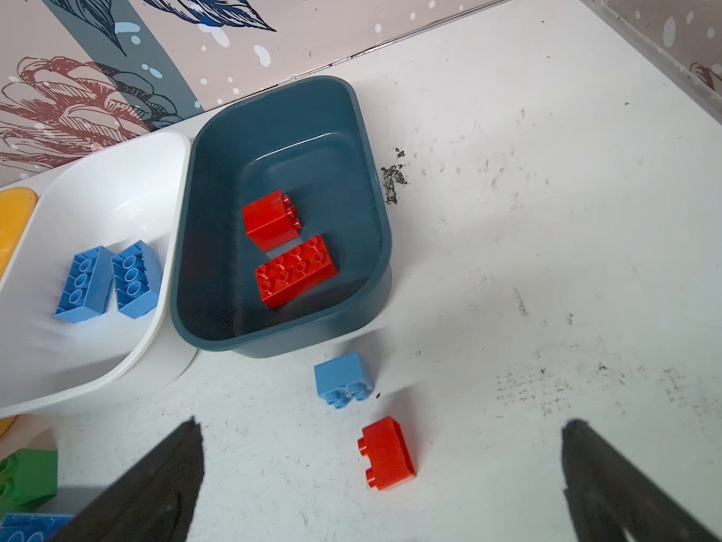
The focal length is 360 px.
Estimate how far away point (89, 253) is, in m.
0.361
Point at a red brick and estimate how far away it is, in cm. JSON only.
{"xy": [387, 455], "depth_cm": 20.8}
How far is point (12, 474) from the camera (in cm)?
25.3
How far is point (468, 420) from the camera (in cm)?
23.6
